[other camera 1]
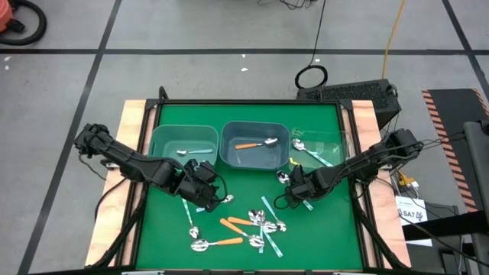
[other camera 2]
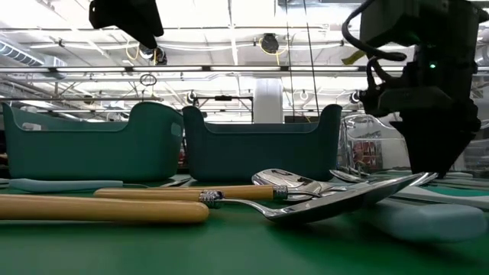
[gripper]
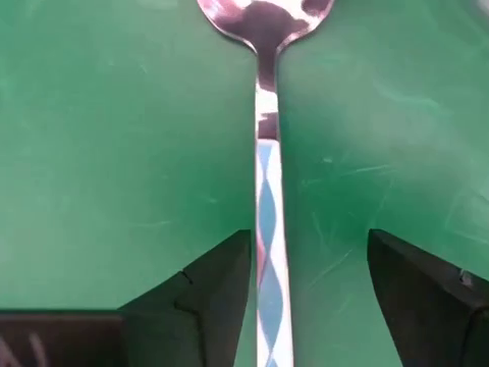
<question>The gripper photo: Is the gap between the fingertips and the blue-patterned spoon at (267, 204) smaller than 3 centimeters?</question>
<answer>Yes.</answer>
